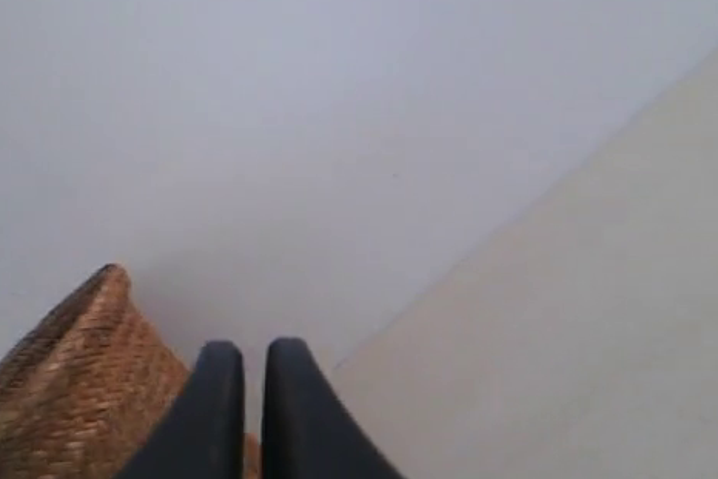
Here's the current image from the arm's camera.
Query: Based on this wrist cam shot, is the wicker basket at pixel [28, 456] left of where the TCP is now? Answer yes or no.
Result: Yes
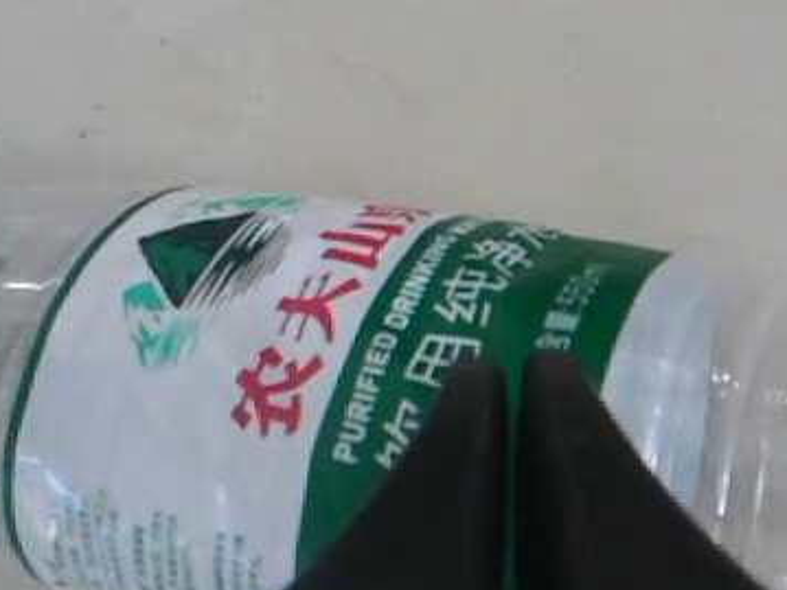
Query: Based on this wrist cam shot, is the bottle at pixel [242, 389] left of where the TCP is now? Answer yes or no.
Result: Yes
